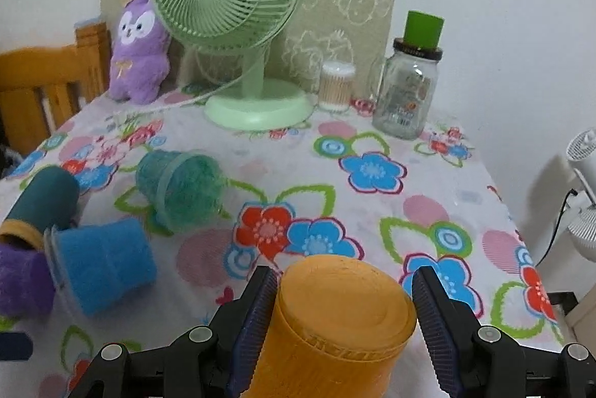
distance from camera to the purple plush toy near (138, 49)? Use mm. 405 millimeters.
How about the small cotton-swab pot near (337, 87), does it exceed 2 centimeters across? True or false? True.
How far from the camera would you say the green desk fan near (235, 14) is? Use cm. 28.7 centimeters.
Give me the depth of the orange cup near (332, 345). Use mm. 86 millimeters.
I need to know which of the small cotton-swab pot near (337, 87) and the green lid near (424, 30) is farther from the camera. The small cotton-swab pot.
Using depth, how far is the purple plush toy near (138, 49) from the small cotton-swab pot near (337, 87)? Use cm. 35.2 centimeters.
